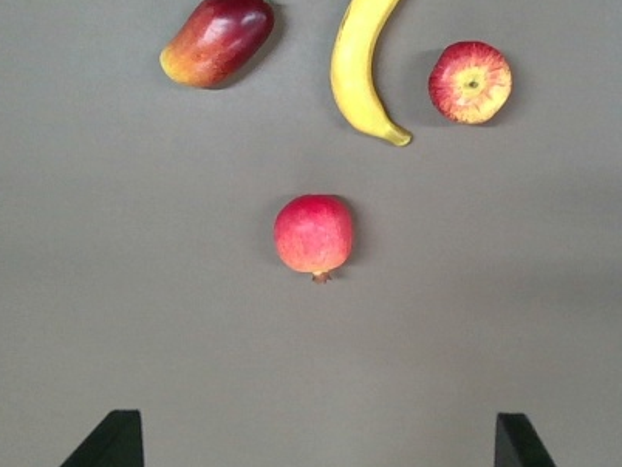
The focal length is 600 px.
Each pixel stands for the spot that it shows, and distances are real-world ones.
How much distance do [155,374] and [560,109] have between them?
52.8cm

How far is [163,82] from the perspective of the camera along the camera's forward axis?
2.084 ft

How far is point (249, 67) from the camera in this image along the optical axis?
61.3 cm

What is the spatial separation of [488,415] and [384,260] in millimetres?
202

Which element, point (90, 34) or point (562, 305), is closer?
point (562, 305)

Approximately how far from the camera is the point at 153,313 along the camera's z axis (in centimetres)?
69.5

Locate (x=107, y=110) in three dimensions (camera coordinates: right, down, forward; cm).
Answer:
(-21.7, -13.2, 65.5)

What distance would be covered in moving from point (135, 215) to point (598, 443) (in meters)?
0.56

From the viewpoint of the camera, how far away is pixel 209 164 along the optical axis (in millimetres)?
643

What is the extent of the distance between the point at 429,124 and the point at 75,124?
1.251 feet

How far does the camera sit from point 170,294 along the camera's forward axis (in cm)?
68.6

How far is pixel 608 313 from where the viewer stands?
586 mm

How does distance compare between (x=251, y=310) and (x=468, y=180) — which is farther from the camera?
(x=251, y=310)

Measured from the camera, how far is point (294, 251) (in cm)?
57.5

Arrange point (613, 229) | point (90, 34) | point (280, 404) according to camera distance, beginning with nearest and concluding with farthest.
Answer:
point (613, 229)
point (90, 34)
point (280, 404)

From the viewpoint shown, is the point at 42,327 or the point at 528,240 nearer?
the point at 528,240

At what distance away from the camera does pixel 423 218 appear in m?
0.61

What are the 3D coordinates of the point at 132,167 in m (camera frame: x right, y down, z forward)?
(-0.192, -0.072, 0.663)

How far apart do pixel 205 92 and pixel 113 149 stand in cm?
12.2

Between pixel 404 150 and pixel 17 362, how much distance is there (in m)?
0.53

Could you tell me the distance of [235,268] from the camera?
662 mm

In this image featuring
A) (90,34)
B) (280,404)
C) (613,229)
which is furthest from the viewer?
(280,404)

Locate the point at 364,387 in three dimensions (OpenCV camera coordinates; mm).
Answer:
(59, 168, 660)
